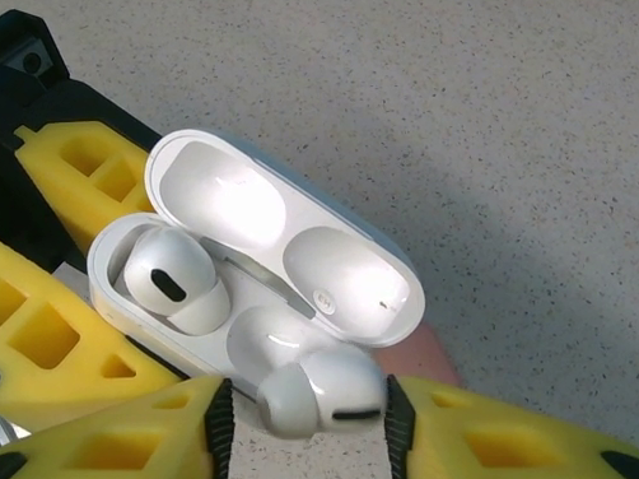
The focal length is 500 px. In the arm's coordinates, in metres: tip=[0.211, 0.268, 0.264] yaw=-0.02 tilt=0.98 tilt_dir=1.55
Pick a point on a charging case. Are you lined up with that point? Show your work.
Charging case: pixel (121, 300)
Where the gripper would land if lowered vertically: (308, 400)
Gap right in the picture ≈ -0.034 m
Gap up in the picture ≈ 0.016 m
Picture right, in the arm's axes = (cos(yaw), sin(yaw)) = (cos(-0.02), sin(-0.02)) = (1.000, -0.020)
Picture up, in the arm's axes = (-sin(yaw), cos(yaw)) = (0.020, 1.000)
Move = gap right × picture right + gap up × picture up = -0.034 × (1.000, -0.020) + 0.016 × (0.020, 1.000) = (-0.034, 0.017) m
Goal = tip + move = (0.211, 0.268) + (-0.034, 0.017) = (0.177, 0.285) m
Length of the move = √((-0.034)² + 0.017²) = 0.038 m
Lined up (within 0.02 m)? 0.038 ≥ 0.02, so no
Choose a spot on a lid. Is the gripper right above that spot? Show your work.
Lid: pixel (274, 223)
Where the gripper would land if lowered vertically: (308, 400)
Gap right in the picture ≈ -0.007 m
Gap up in the picture ≈ 0.032 m
Picture right, in the arm's axes = (cos(yaw), sin(yaw)) = (cos(-0.02), sin(-0.02)) = (1.000, -0.020)
Picture up, in the arm's axes = (-sin(yaw), cos(yaw)) = (0.020, 1.000)
Move = gap right × picture right + gap up × picture up = -0.007 × (1.000, -0.020) + 0.032 × (0.020, 1.000) = (-0.006, 0.032) m
Goal = tip + move = (0.211, 0.268) + (-0.006, 0.032) = (0.205, 0.300) m
Length of the move = √((-0.006)² + 0.032²) = 0.033 m
Lined up (within 0.02 m)? 0.033 ≥ 0.02, so no
